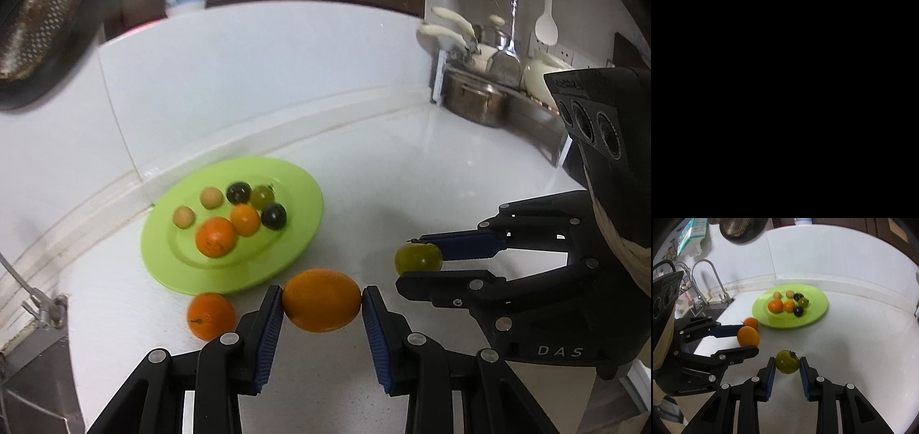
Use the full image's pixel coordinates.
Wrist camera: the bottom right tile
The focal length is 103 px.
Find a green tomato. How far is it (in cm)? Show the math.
Pixel: (787, 362)
Opposite edges: (780, 351), (793, 373)
Size in pixels = sqrt((793 - 780)^2 + (373 - 351)^2) = 26 px
Physical size: about 2.8 cm
Distance from the camera = focal length * physical size / size in pixels = 103 * 2.8 / 26 = 11.1 cm
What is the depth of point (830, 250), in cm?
22.4
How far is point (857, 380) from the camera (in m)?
0.134
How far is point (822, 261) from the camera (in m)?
0.266
